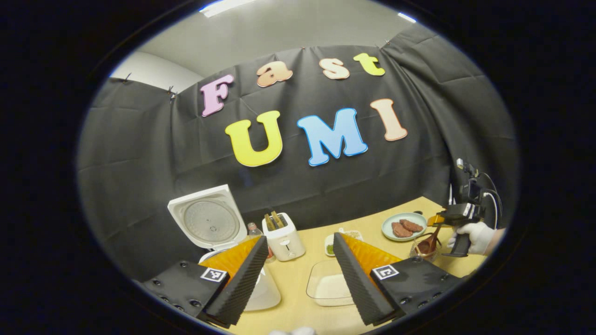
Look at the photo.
Query: Give me the depth of the surface at (208, 206). I need it in millimetres. Format: JSON
Result: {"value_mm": 438}
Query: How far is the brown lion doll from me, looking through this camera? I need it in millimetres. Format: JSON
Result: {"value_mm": null}
Query: Is there a toaster in view? Format: JSON
Result: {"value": true}
